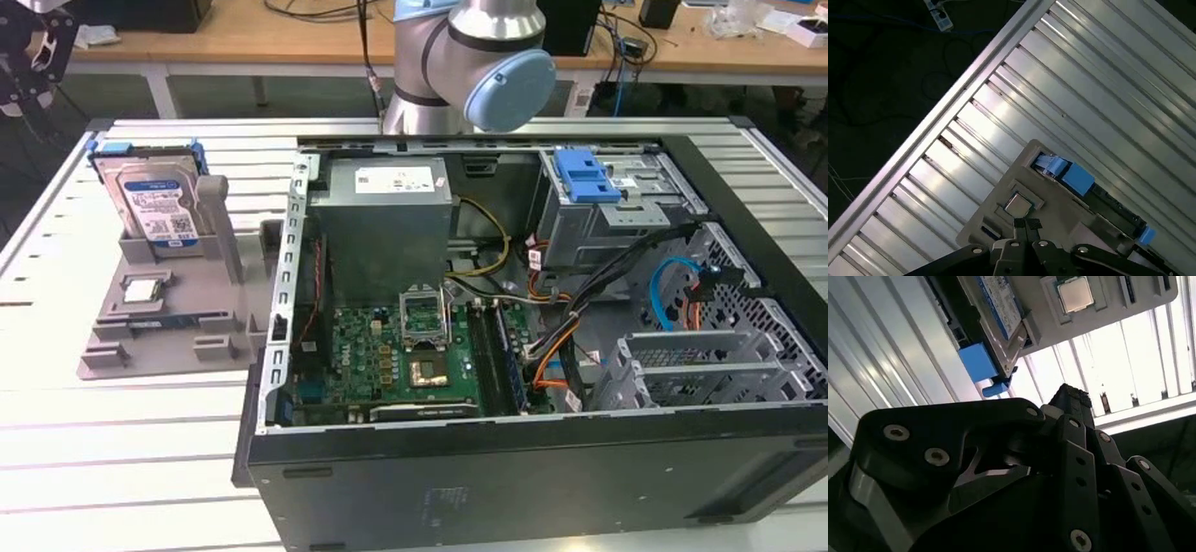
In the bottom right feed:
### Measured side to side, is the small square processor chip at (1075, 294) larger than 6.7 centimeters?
no

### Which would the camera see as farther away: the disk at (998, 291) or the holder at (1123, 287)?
My answer is the holder.

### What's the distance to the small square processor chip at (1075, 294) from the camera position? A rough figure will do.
Depth: 30 centimeters.

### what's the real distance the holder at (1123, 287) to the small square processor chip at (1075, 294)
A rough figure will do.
roughly 5 centimeters

